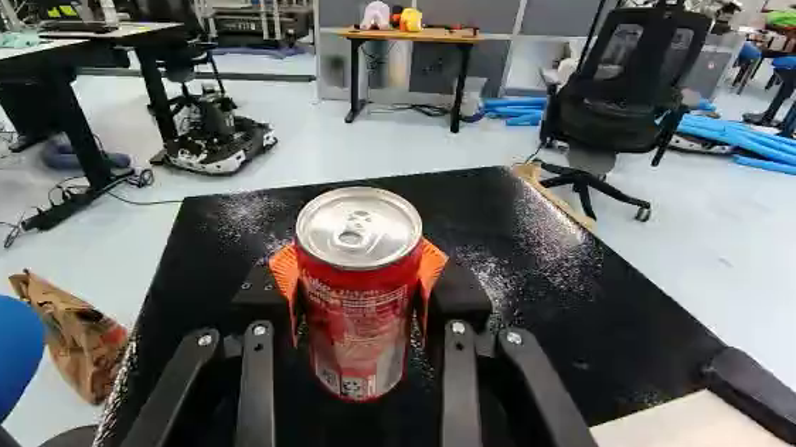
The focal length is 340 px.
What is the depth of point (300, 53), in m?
5.359
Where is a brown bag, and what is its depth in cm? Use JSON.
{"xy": [85, 340], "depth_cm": 85.3}
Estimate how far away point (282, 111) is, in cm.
311.6
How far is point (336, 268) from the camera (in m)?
0.133
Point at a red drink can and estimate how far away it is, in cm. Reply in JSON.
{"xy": [357, 232], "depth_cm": 14.8}
